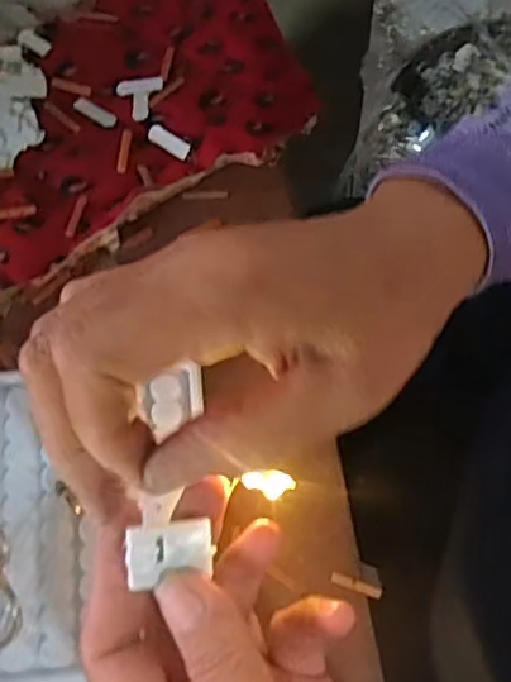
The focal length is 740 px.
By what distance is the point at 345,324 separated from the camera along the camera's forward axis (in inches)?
8.22

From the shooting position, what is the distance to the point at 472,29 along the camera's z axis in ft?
3.106

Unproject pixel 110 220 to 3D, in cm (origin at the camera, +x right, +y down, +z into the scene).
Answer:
(-6.8, -5.8, 35.9)

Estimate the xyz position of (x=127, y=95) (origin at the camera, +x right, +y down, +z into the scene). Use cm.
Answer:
(-6.4, -12.4, 37.9)

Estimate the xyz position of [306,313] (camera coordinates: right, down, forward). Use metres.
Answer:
(0.015, -0.008, 0.202)

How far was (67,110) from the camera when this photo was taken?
381mm

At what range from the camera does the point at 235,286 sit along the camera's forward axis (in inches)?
7.67

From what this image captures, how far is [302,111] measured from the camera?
37.5cm

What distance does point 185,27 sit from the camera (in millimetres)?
387

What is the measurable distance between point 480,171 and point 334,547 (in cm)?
16.9

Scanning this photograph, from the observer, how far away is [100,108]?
38.0cm

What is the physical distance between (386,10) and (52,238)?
3.056ft

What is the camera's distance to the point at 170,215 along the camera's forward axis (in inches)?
14.39

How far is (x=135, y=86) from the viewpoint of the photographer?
0.379 m

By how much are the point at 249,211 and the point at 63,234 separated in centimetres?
8.9
